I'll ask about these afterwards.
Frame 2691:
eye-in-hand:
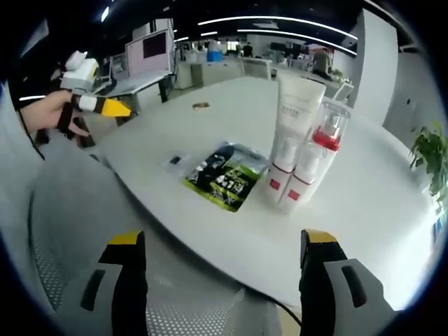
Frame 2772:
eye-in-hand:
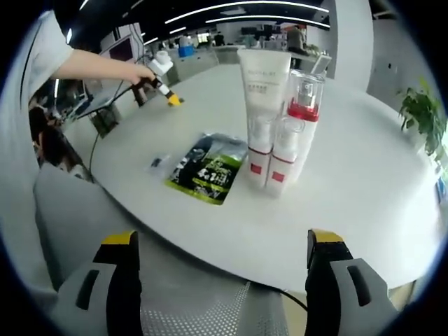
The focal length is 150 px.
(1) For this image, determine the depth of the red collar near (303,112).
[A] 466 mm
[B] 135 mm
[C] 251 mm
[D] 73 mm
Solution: [B] 135 mm
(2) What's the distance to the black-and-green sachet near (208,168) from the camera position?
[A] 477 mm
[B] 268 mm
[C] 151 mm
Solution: [B] 268 mm
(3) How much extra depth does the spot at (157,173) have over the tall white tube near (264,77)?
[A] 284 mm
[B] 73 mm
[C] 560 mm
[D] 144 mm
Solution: [D] 144 mm
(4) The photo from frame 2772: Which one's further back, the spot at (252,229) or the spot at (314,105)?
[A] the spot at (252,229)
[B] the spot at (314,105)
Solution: [A] the spot at (252,229)
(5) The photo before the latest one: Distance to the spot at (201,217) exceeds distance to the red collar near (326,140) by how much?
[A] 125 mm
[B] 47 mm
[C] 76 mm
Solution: [C] 76 mm
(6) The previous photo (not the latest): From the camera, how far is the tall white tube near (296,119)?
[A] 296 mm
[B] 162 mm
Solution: [B] 162 mm
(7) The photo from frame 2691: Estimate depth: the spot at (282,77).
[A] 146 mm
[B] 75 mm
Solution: [A] 146 mm
